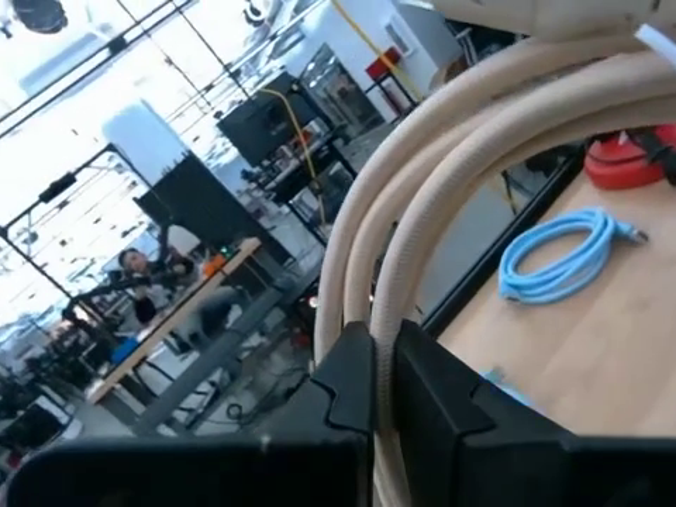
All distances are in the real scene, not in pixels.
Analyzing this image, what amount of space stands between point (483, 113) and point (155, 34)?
4580 millimetres

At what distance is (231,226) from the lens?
3.562m

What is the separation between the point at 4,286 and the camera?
11.667ft

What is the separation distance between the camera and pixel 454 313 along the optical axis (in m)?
0.556

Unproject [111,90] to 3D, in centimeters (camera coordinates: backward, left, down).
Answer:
(-387.1, 193.0, -138.8)

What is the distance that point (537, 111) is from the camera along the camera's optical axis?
0.246 feet

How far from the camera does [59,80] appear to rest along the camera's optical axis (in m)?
3.638

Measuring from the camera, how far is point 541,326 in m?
0.434

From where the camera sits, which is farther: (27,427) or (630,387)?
(27,427)

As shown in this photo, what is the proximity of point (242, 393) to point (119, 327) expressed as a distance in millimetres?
997

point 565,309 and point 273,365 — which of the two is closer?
point 565,309

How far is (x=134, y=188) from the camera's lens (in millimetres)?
3609

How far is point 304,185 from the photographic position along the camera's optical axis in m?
3.161

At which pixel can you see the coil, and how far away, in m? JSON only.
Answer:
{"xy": [473, 155], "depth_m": 0.080}

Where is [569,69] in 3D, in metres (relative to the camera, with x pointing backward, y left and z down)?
(-0.076, -0.039, -0.031)

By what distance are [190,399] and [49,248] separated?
5.251 feet

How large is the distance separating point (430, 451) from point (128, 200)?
395.8 cm

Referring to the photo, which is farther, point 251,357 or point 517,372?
point 251,357
